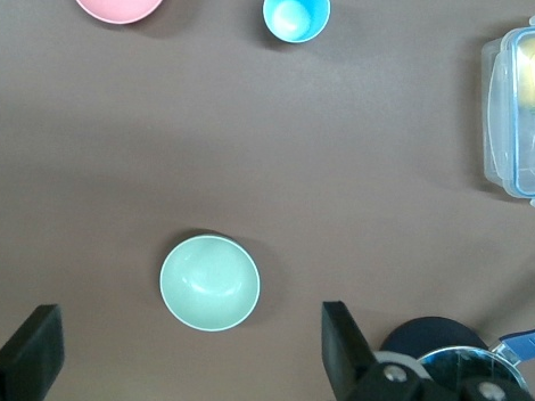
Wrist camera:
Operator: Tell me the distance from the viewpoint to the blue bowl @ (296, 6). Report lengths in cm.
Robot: about 57.0 cm
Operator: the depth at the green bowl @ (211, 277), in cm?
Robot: about 63.3 cm
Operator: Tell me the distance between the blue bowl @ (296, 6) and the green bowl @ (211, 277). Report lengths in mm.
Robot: about 391 mm
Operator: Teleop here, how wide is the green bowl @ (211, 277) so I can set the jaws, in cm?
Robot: about 13.5 cm
